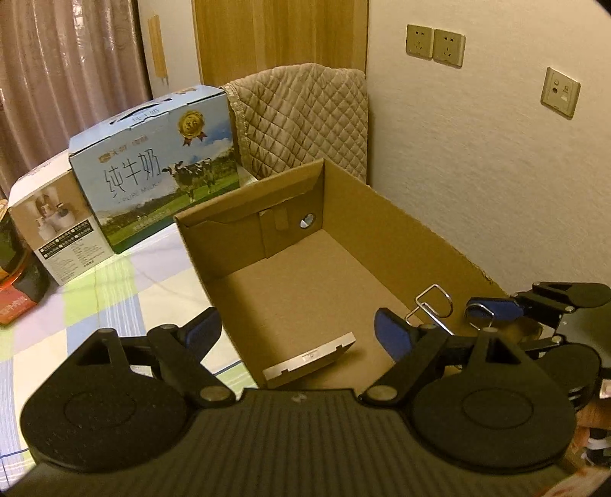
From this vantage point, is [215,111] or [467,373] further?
[215,111]

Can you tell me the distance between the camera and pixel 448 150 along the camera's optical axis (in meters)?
0.658

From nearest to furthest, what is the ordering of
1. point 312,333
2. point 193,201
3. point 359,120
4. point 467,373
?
point 467,373, point 312,333, point 193,201, point 359,120

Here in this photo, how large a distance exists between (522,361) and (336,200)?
343mm

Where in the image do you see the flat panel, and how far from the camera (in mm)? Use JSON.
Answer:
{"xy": [309, 359], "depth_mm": 220}

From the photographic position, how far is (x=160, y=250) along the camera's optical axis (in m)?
0.435

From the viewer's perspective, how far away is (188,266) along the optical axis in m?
0.411

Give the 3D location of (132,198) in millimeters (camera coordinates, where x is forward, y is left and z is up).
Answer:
(400, 267, 70)

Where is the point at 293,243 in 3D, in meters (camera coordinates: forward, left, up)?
(0.434, 0.007, -0.002)

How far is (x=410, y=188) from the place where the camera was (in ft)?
2.728

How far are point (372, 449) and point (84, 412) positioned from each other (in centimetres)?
6.2

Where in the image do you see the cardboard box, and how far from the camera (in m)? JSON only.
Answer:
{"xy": [420, 245], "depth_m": 0.285}

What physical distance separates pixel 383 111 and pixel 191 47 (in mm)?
571

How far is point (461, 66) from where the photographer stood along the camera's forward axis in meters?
0.501

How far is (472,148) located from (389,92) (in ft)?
0.965

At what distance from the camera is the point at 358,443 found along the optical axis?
4.4 centimetres

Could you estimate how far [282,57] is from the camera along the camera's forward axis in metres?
0.569

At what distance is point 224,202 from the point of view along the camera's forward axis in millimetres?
319

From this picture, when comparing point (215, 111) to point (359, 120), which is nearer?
point (215, 111)
